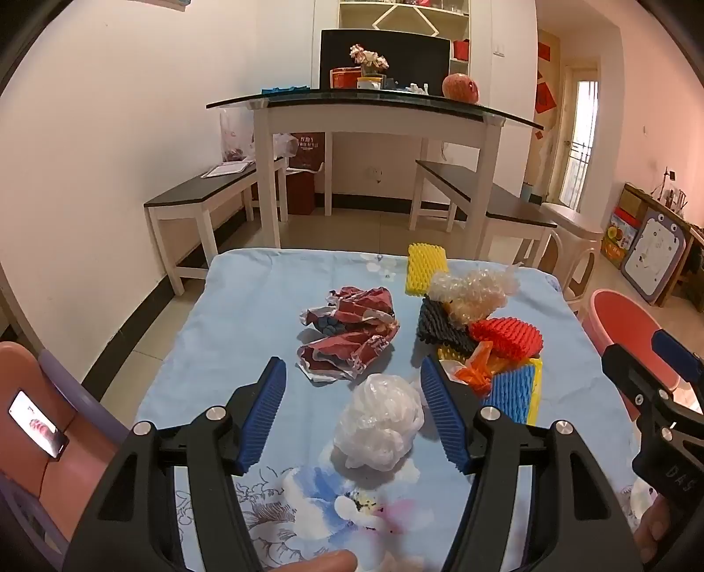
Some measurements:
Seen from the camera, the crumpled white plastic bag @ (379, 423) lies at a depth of 0.15 m.
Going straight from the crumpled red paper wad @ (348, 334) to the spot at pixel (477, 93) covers 0.57 m.
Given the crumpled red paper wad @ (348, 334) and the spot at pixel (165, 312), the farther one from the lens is the spot at pixel (165, 312).
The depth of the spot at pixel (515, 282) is 0.26 m.
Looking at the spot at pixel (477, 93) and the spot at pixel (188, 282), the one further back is the spot at pixel (188, 282).
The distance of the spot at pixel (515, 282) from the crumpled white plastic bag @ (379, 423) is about 0.21 m.
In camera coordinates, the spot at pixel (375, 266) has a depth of 0.37 m.
